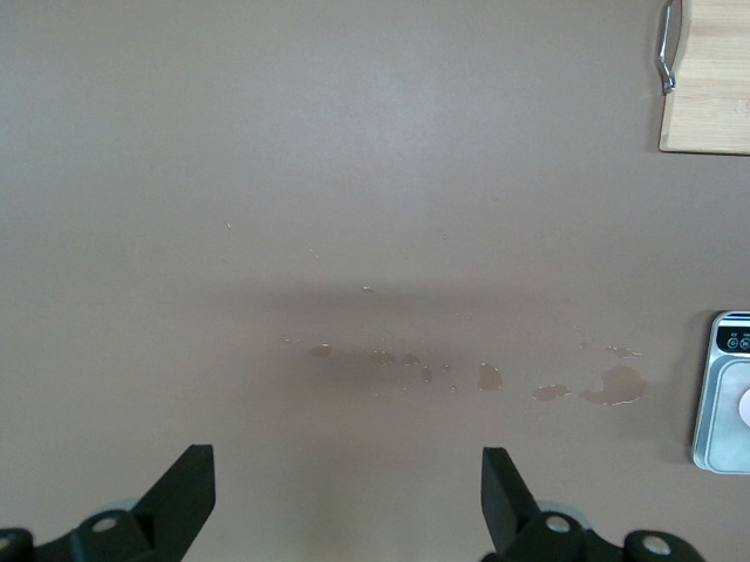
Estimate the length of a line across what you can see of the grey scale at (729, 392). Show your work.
True span ≈ 19.3 cm
Edges: (720, 314), (720, 473)
Apparent span = 473 − 314 = 159 px
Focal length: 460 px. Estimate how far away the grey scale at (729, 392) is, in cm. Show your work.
Distance = focal length × true span / apparent span = 460 × 19.3 / 159 = 55.8 cm
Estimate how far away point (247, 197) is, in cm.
52.2
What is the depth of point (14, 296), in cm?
55.1
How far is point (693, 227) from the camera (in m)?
0.519
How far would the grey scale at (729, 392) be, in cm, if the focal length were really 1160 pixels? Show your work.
Distance = focal length × true span / apparent span = 1160 × 19.3 / 159 = 140.8 cm
